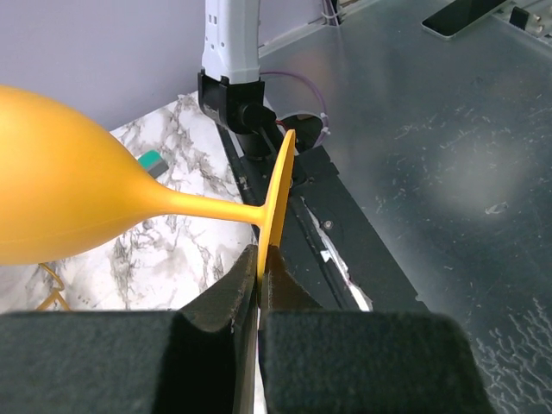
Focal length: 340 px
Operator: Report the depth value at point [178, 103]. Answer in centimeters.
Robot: 70.0 centimeters
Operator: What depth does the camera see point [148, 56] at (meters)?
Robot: 0.672 meters
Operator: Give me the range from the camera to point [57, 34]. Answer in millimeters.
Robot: 593 millimeters
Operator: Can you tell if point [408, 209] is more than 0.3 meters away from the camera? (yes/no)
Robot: Yes
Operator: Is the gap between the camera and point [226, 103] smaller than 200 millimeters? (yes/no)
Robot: No
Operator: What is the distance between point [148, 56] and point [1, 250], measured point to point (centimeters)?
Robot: 65.3 centimeters
